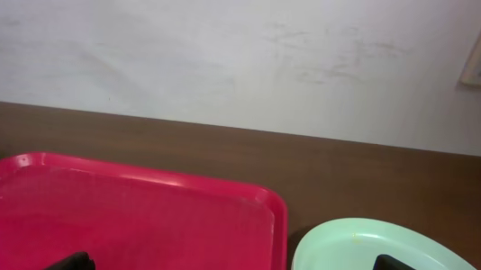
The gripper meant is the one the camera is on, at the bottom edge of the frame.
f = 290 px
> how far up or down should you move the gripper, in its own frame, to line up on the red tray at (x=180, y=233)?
down by 15.0 centimetres
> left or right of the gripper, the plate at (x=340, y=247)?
right
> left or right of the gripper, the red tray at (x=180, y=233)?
left
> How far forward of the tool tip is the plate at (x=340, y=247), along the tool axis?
approximately 18.9 centimetres
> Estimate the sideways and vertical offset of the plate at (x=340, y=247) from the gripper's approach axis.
right by 12.3 centimetres, down by 15.6 centimetres
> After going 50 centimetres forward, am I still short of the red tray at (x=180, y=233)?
no
